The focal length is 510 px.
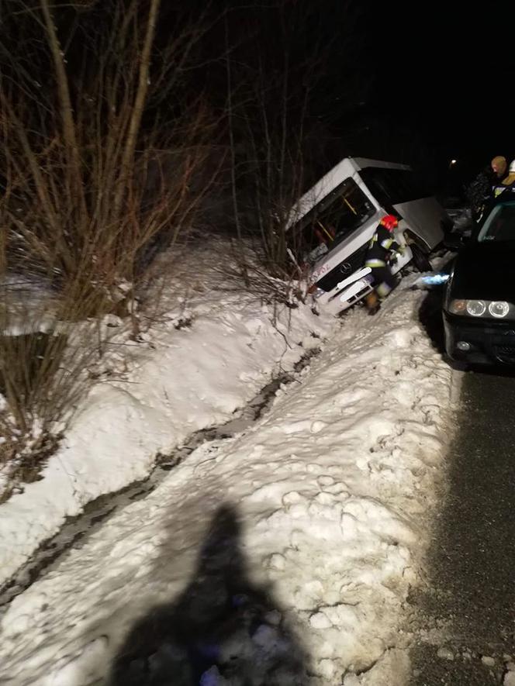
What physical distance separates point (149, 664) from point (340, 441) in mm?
2194

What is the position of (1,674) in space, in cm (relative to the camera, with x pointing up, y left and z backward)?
(-187, 144, -288)

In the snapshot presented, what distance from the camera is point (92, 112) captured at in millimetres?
5773

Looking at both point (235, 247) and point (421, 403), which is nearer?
point (421, 403)

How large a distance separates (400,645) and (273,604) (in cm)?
68

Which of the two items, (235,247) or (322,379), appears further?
(235,247)

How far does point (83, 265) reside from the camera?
528cm

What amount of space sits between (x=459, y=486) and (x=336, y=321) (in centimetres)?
444

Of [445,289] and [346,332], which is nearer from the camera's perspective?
[445,289]

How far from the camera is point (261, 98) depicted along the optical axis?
27.7 ft

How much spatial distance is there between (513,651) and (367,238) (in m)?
5.61

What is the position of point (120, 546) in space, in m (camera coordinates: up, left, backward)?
(-1.45, 0.97, -3.64)

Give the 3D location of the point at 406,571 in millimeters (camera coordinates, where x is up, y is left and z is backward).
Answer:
(-1345, -873, -3008)

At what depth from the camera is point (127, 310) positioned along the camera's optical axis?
6.13 metres

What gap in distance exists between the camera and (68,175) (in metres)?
5.34

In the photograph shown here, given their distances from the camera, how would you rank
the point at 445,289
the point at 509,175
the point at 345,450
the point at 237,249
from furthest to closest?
1. the point at 237,249
2. the point at 509,175
3. the point at 445,289
4. the point at 345,450

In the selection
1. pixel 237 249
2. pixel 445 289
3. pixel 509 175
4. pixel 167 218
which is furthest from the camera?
pixel 237 249

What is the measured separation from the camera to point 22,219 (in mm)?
5410

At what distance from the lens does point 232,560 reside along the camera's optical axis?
124 inches

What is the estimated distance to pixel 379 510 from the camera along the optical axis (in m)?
3.38

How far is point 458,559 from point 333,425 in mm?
1622

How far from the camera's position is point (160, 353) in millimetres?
5809

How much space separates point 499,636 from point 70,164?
5.38m
